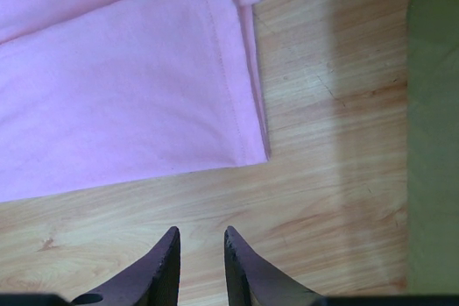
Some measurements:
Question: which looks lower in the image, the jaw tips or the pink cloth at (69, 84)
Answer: the jaw tips

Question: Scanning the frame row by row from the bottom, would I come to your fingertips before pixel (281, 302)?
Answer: no

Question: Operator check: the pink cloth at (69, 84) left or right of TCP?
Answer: left

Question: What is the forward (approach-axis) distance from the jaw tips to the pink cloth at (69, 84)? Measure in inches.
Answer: 5.3

